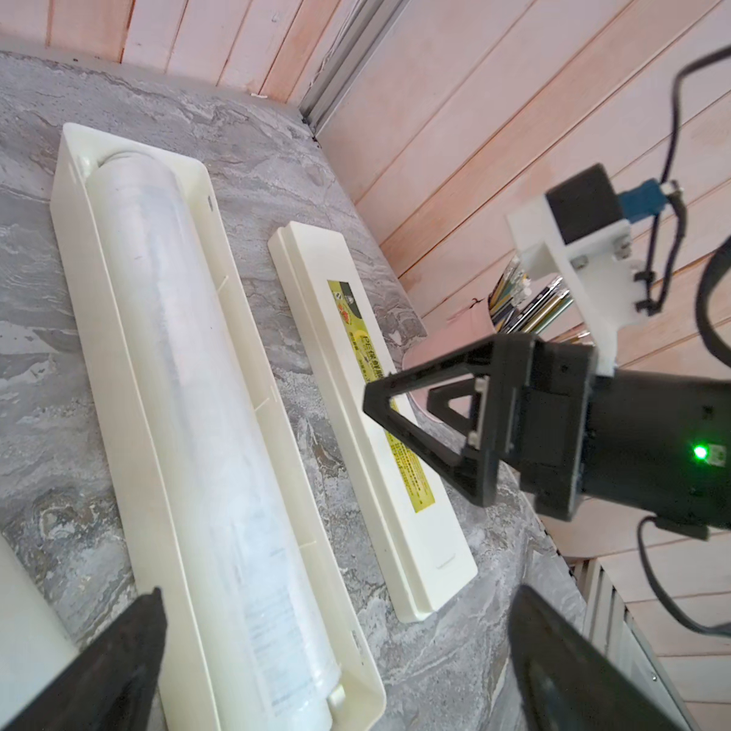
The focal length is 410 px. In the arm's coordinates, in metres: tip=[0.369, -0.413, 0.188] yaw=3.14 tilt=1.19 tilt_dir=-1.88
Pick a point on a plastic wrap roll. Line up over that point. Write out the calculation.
Plastic wrap roll: pixel (198, 391)
Where the gripper would land: (133, 648)
Error right in the picture ≈ -0.015 m (as if seen from straight overhead; perspective puts the point's pixel right of the landing spot)
Error up in the picture ≈ 0.100 m
Picture right, in the arm's axes = (cos(yaw), sin(yaw)) = (cos(3.14), sin(3.14)) = (-1.000, 0.002)
Picture up, in the arm's axes = (-sin(yaw), cos(yaw)) = (-0.002, -1.000)
Move = error right × picture right + error up × picture up = -0.015 × (-1.000, 0.002) + 0.100 × (-0.002, -1.000) = (0.015, -0.100) m
Target = tip + move = (0.369, -0.413) + (0.015, -0.100) = (0.384, -0.513) m
Distance to move = √(0.015² + (-0.100)²) = 0.101 m
Lined up to begin with (within 0.02 m)? 0.101 ≥ 0.02, so no
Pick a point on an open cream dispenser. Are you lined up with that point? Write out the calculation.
Open cream dispenser: pixel (96, 380)
Where the gripper would land: (133, 648)
Error right in the picture ≈ -0.058 m
Error up in the picture ≈ 0.118 m
Picture right, in the arm's axes = (cos(yaw), sin(yaw)) = (cos(3.14), sin(3.14)) = (-1.000, 0.002)
Picture up, in the arm's axes = (-sin(yaw), cos(yaw)) = (-0.002, -1.000)
Move = error right × picture right + error up × picture up = -0.058 × (-1.000, 0.002) + 0.118 × (-0.002, -1.000) = (0.058, -0.118) m
Target = tip + move = (0.369, -0.413) + (0.058, -0.118) = (0.427, -0.531) m
Distance to move = √(0.058² + (-0.118)²) = 0.131 m
Lined up (within 0.02 m)? 0.131 ≥ 0.02, so no
